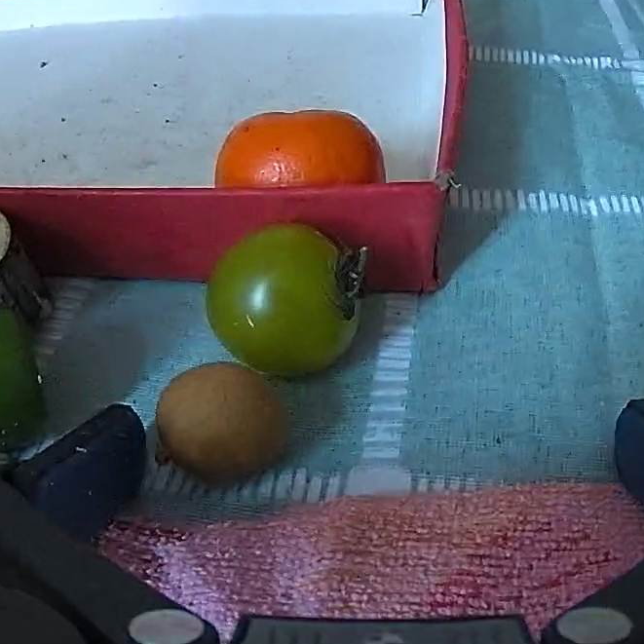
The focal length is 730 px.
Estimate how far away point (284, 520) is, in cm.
12.7
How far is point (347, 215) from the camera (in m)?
0.172
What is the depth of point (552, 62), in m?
0.296
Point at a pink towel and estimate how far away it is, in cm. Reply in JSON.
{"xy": [559, 547], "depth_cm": 12.0}
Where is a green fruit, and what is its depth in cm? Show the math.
Pixel: (283, 296)
Opposite edges: (207, 290), (358, 307)
Apparent size = sqrt((358 - 207)^2 + (307 - 290)^2) = 152 px
Actual size ≈ 3.4 cm
Depth = focal length * actual size / apparent size = 730 * 3.4 / 152 = 16.3 cm
